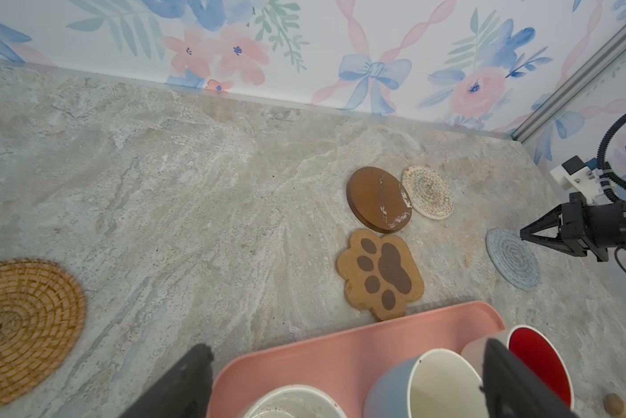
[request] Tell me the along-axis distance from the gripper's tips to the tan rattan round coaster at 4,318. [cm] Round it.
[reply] Roughly 10 cm.
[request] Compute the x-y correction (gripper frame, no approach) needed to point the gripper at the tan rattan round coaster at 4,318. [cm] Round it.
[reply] Left 27 cm / down 10 cm.
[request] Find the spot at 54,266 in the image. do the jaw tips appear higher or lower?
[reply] Lower.
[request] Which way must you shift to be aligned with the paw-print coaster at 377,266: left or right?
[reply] Right.
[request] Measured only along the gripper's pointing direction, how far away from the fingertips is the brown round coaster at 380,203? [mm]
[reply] Roughly 320 mm.
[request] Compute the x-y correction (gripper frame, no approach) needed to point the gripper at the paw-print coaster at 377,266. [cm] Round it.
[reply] Right 4 cm / down 17 cm.
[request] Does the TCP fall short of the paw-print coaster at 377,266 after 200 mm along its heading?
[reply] Yes.
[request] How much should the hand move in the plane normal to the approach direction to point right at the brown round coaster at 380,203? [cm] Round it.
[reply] Right 5 cm / down 13 cm.
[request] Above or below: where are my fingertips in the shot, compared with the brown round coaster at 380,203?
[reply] Below.
